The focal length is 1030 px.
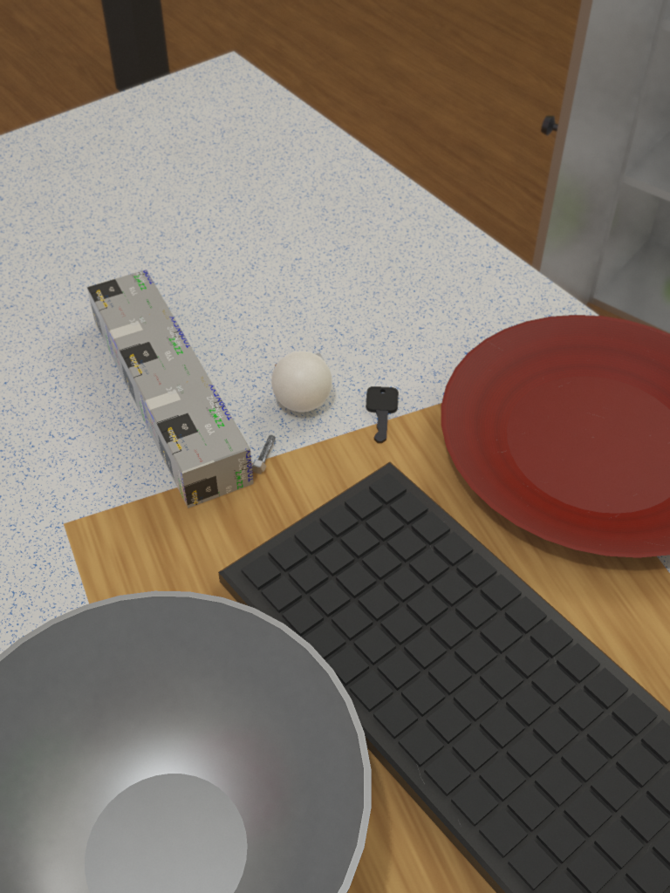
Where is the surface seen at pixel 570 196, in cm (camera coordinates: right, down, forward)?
(35.6, -37.9, 156.4)

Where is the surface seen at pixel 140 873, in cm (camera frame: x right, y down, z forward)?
(-9.1, 20.0, 48.3)

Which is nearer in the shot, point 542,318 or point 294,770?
point 294,770

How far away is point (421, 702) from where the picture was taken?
1.730ft

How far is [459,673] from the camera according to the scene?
53.8 cm

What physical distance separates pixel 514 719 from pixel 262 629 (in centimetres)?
13.9

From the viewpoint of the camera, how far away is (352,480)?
64.5 centimetres

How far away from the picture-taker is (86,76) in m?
2.641

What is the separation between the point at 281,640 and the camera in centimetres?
48.6

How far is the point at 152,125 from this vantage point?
91.0 cm

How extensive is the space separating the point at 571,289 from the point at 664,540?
4.389 feet

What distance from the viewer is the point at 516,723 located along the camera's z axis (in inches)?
20.47

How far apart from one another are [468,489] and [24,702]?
291mm

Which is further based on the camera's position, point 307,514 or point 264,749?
point 307,514

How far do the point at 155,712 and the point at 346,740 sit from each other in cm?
11.2

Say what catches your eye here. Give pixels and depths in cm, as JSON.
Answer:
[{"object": "bolt", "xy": [263, 455], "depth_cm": 65.0}, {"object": "key", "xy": [381, 407], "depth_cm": 68.2}]

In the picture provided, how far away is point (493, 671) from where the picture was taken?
0.539 meters
